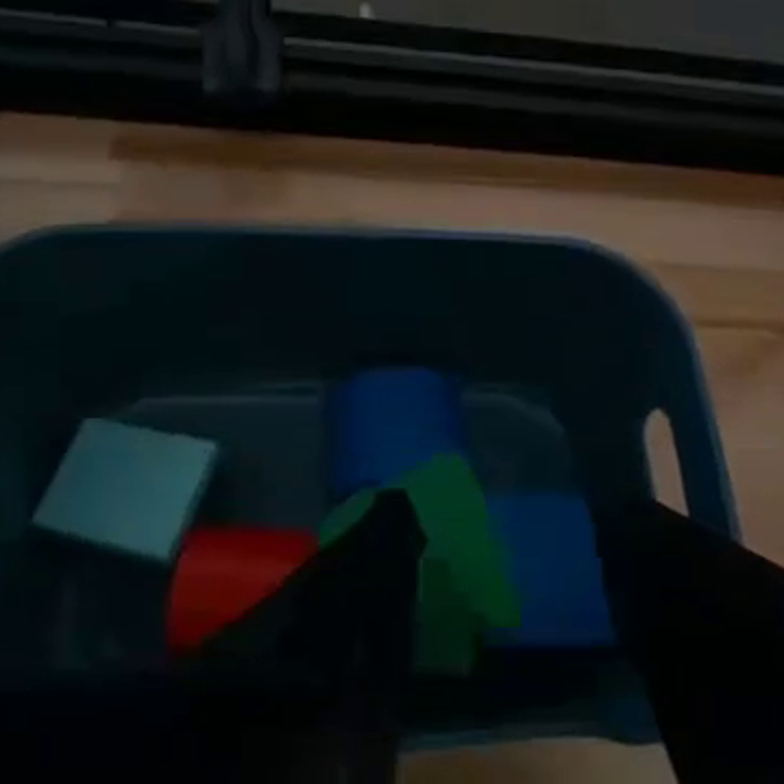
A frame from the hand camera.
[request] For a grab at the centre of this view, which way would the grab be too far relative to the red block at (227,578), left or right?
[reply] right
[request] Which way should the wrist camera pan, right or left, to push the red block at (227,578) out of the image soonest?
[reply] right
